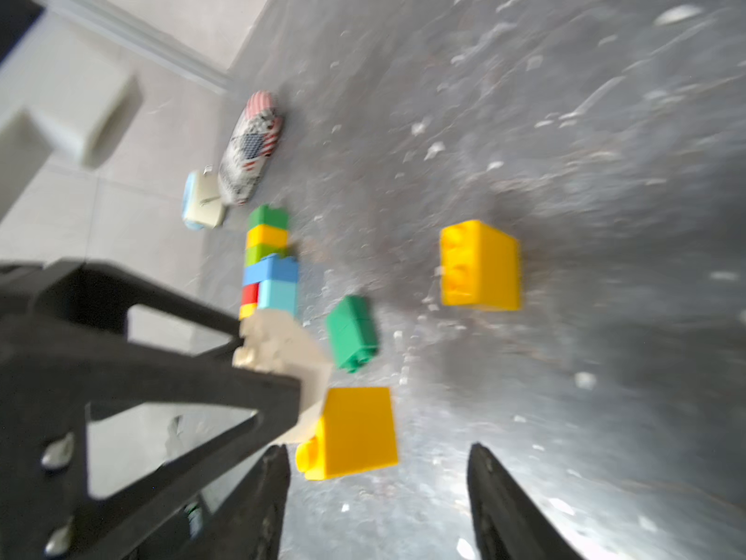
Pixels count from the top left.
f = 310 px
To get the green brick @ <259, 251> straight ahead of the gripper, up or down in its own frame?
Down.
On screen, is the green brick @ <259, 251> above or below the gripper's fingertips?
Above.
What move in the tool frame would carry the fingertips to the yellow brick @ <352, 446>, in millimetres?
Left: 13 millimeters, down: 28 millimeters, forward: 26 millimeters.
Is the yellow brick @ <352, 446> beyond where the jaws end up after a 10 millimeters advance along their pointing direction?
Yes.
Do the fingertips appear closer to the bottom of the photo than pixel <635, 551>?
No.
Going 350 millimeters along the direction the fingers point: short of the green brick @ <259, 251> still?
No.
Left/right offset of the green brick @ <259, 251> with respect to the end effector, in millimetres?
Left: 129 millimeters.
